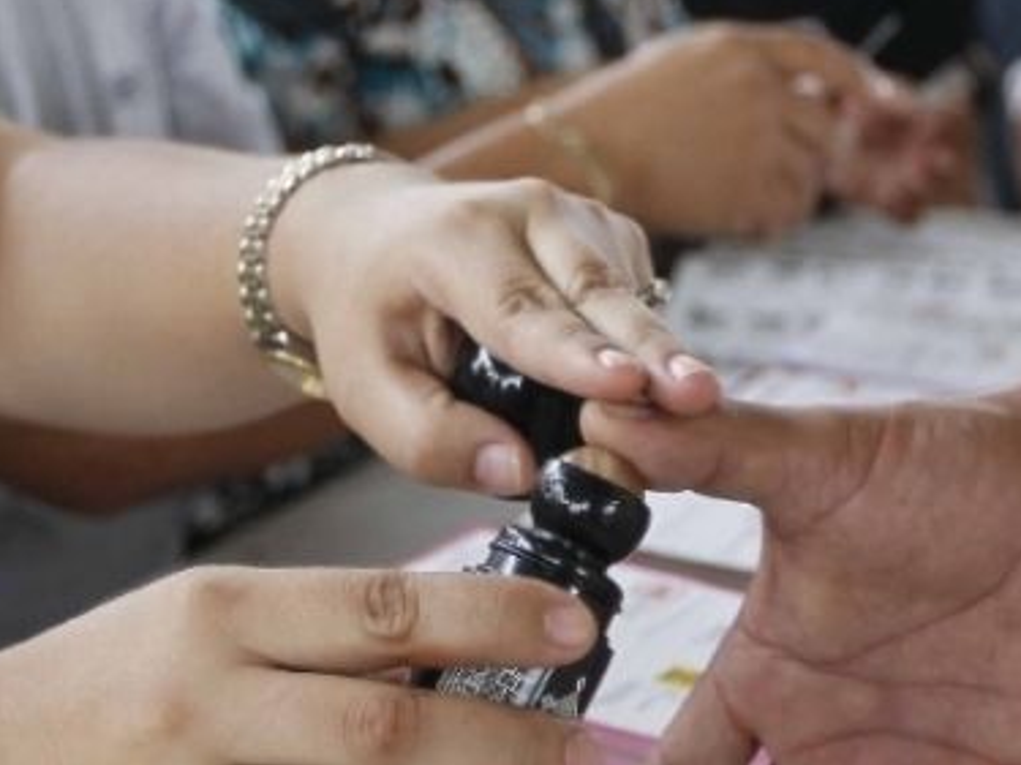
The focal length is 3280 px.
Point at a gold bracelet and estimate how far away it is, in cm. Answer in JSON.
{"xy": [254, 268], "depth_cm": 91.7}
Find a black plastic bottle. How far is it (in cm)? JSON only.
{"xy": [551, 554], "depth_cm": 73.6}
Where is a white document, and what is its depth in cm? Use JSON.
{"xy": [910, 300], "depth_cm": 130.7}
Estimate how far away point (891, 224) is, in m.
1.53
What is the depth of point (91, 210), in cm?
98.4
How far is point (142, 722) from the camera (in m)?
0.75
